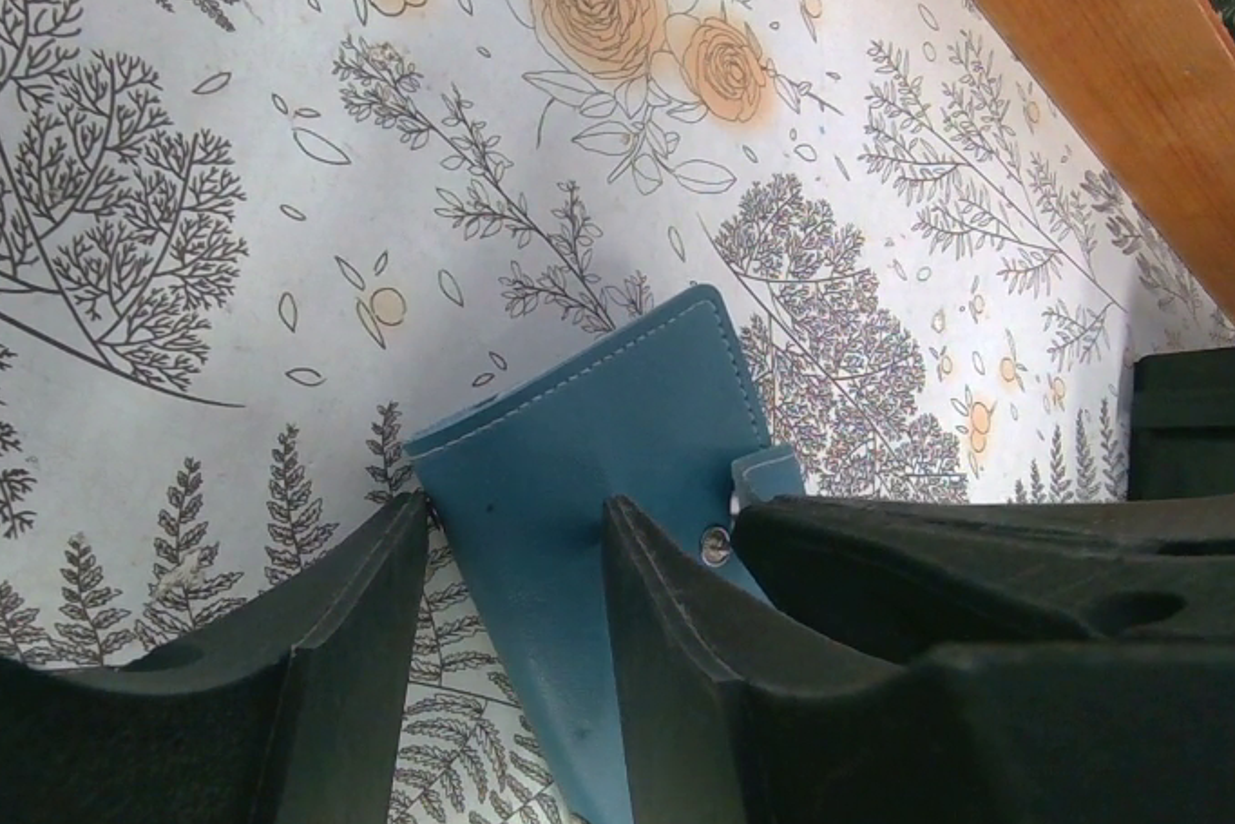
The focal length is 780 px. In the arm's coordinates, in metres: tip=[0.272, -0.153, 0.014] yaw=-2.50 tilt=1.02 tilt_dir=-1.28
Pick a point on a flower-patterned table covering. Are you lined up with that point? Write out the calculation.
Flower-patterned table covering: pixel (194, 216)
Where the gripper would land, going straight down: (515, 511)
Offset right in the picture ≈ -0.057 m
Offset up in the picture ≈ 0.052 m
Picture right, in the arm's axes = (cos(yaw), sin(yaw)) = (cos(-2.50), sin(-2.50)) = (-0.801, -0.598)
Picture up, in the arm's axes = (-sin(yaw), cos(yaw)) = (0.598, -0.801)
Move = offset right × picture right + offset up × picture up = -0.057 × (-0.801, -0.598) + 0.052 × (0.598, -0.801) = (0.077, -0.008) m
New position = tip + move = (0.272, -0.153) + (0.077, -0.008) = (0.349, -0.161) m
Length of the move = √(0.077² + (-0.008)²) = 0.077 m
Lined up (within 0.02 m)? 0.077 ≥ 0.02, so no
